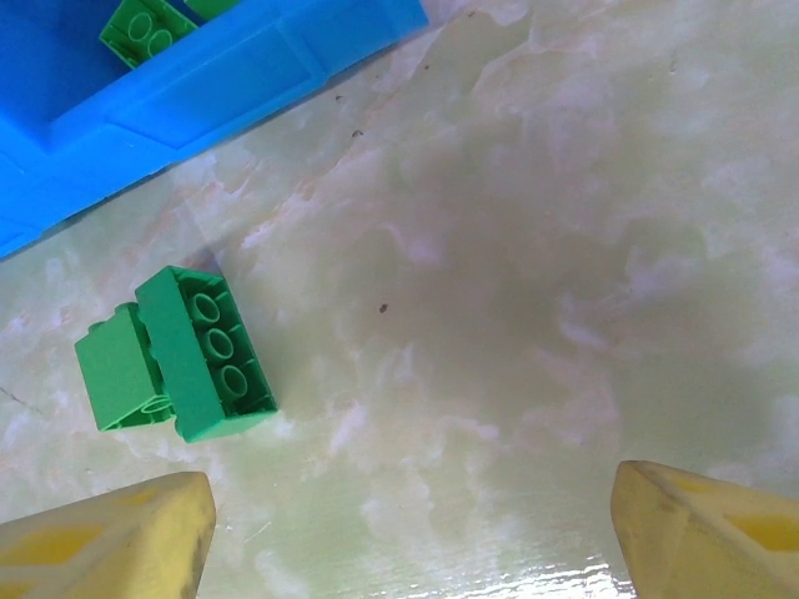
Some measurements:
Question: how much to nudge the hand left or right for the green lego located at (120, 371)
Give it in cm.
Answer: left: 11.0 cm

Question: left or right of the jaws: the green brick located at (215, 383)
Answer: left

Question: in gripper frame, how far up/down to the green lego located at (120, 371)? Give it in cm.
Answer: down: 3.0 cm

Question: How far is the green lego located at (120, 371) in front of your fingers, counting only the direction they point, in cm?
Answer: 8.7 cm

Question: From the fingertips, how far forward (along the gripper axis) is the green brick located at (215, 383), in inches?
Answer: 2.9 in

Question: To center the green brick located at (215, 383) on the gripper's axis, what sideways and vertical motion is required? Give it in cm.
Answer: left: 6.8 cm / down: 2.6 cm

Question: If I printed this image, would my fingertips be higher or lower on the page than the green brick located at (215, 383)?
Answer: lower

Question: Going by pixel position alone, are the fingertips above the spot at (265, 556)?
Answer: yes

